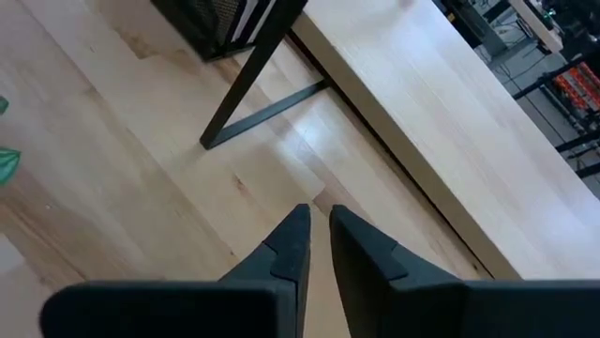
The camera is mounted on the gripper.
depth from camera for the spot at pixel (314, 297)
Approximately 24.9 cm.

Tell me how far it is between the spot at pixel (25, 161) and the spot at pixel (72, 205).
Approximately 3.8 cm.

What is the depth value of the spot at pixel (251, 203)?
Approximately 25.7 cm.

